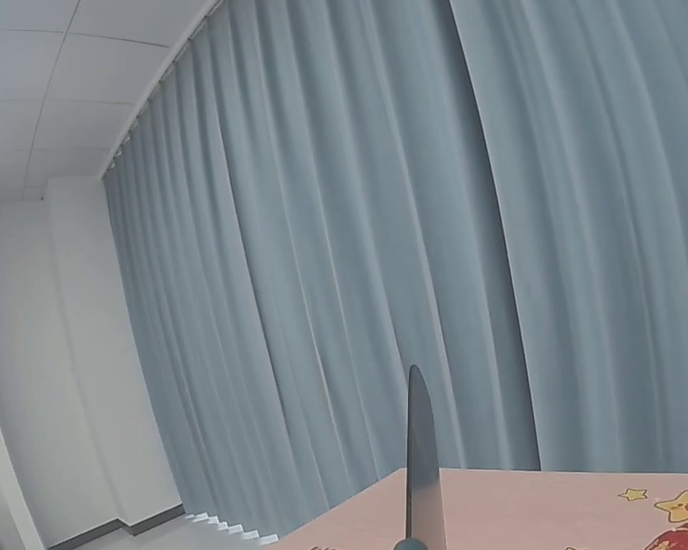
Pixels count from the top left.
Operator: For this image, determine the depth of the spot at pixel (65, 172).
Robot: 336.2 cm or so.
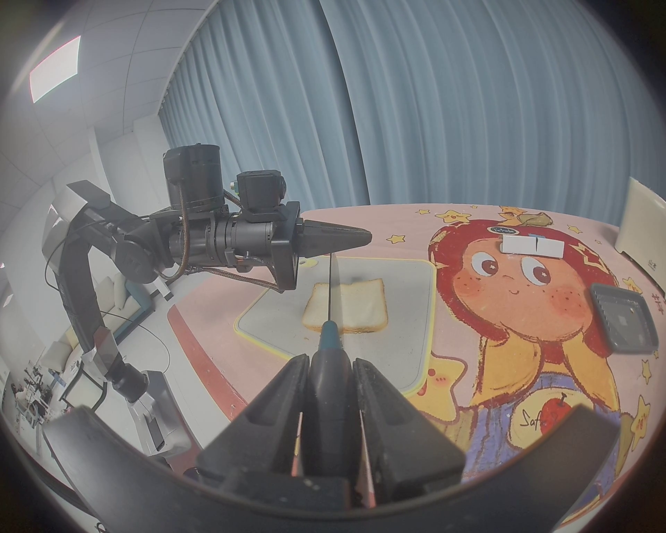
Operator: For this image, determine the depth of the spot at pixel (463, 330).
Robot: 15.0 cm or so.
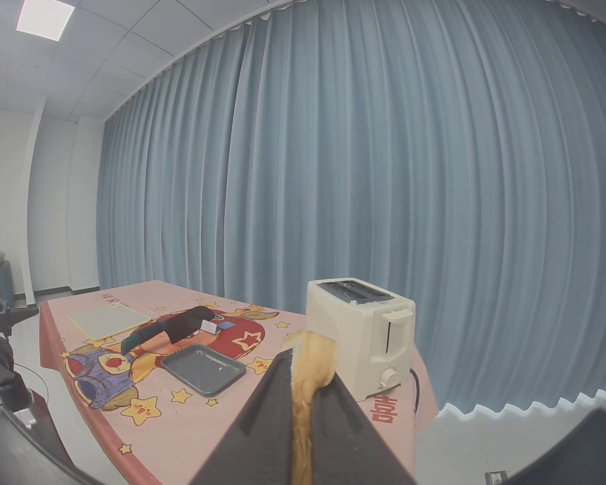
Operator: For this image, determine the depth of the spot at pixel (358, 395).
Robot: 29.1 cm or so.
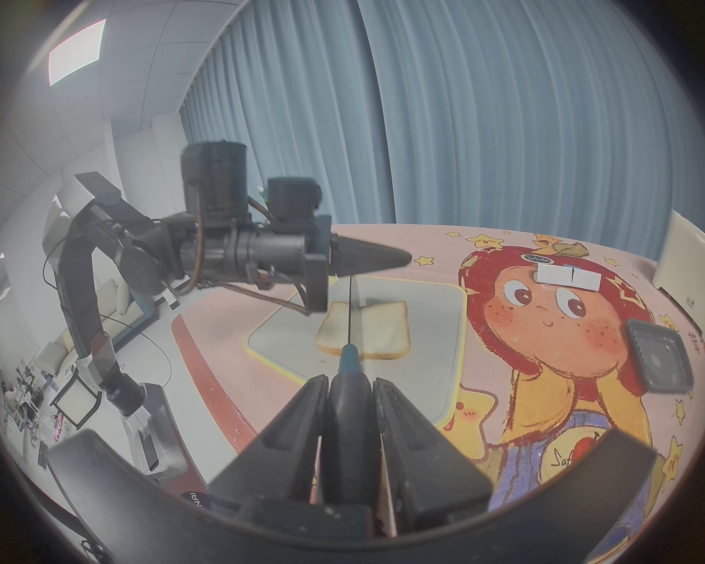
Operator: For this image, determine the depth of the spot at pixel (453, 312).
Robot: 20.6 cm or so.
